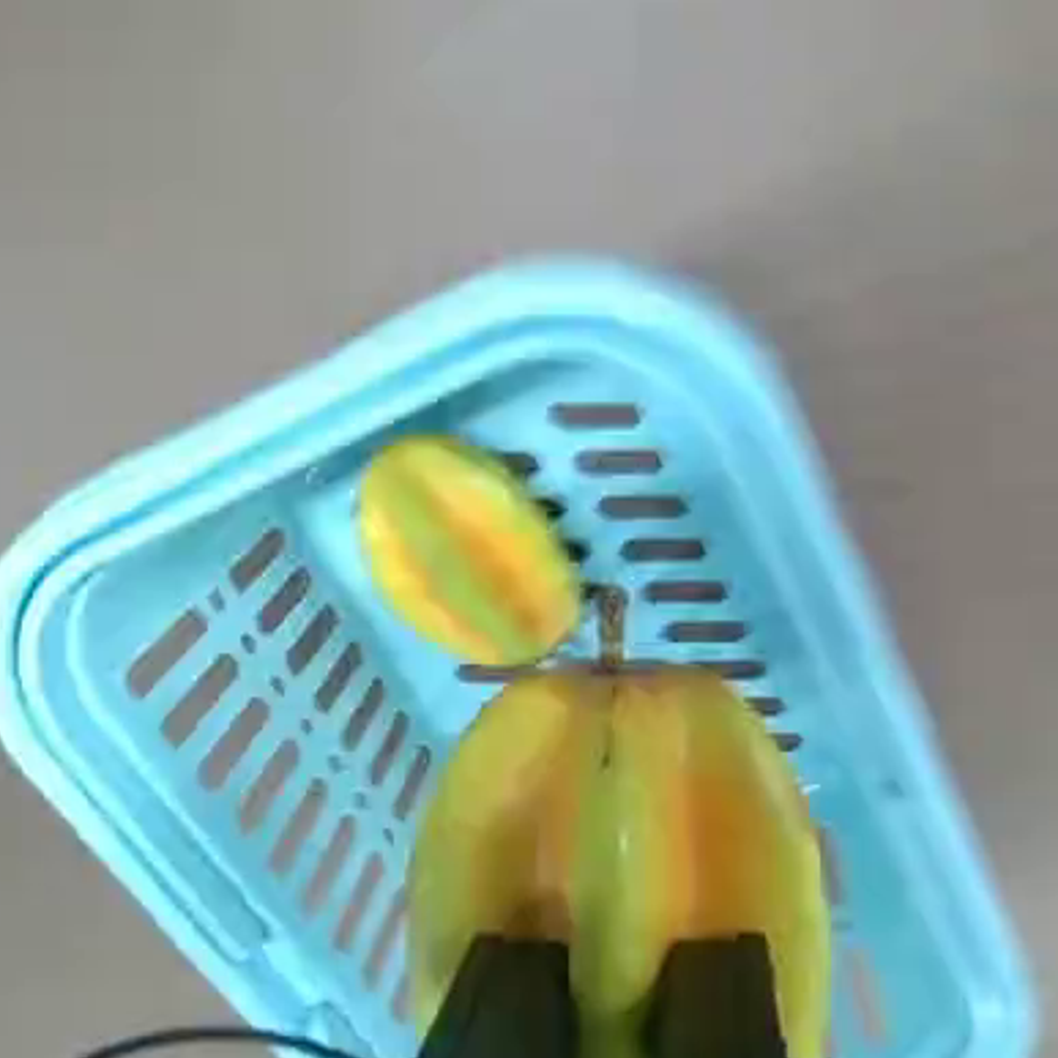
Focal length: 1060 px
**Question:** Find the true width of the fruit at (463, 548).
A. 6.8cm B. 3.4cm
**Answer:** A.

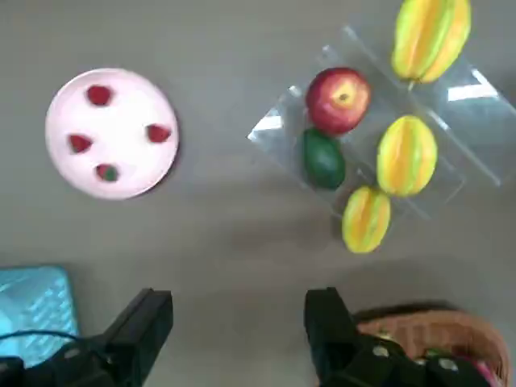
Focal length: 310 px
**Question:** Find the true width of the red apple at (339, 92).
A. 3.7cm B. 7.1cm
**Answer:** B.

